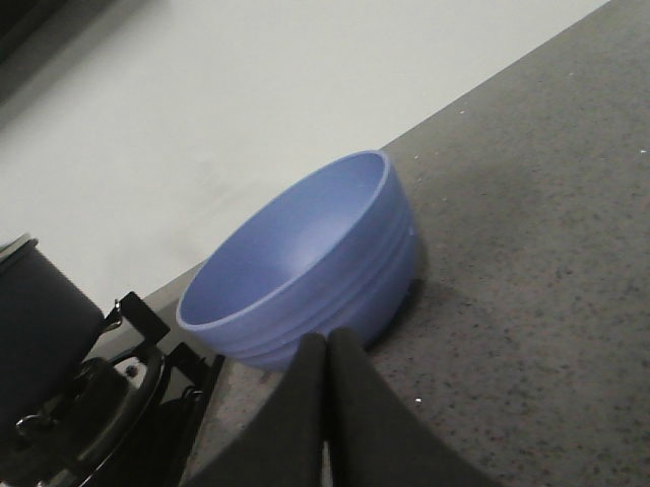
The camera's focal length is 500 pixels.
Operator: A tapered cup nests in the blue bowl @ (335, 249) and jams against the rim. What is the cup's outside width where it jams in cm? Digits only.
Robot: 15
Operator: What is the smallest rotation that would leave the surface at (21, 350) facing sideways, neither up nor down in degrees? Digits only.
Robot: 1
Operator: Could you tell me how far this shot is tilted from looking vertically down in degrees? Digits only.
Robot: 70
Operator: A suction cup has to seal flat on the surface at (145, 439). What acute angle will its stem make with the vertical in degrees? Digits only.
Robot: 1
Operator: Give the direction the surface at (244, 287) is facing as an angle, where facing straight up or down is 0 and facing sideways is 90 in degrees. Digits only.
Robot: 70
